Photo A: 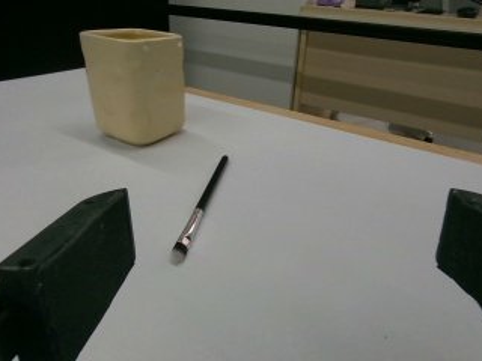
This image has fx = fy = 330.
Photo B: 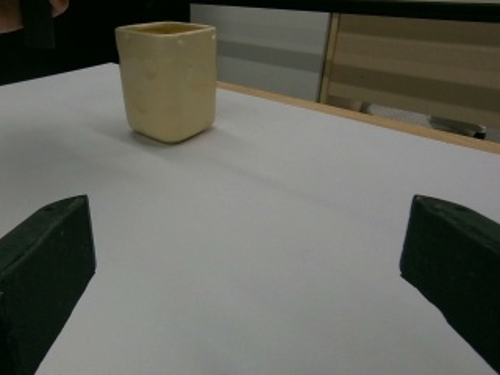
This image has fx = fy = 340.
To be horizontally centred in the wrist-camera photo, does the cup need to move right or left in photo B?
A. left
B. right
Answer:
B
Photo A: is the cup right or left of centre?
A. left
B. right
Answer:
A
